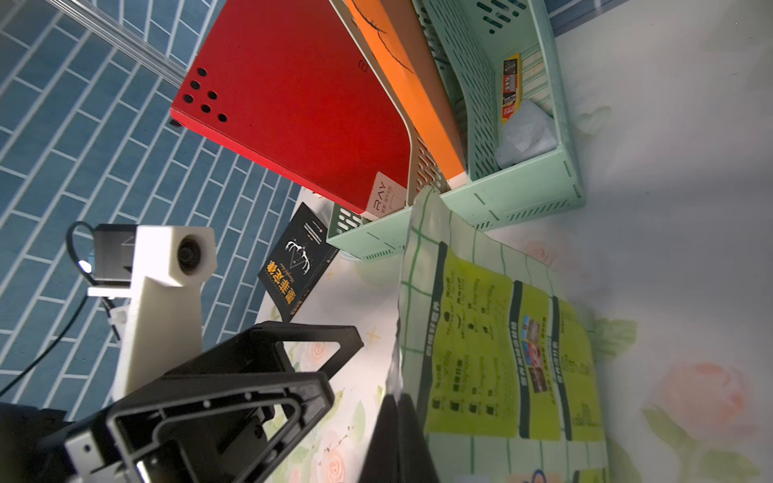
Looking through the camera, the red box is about 313 mm away.
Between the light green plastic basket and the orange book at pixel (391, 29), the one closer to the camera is the orange book.
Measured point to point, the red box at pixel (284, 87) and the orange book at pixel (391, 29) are 194 mm apart.
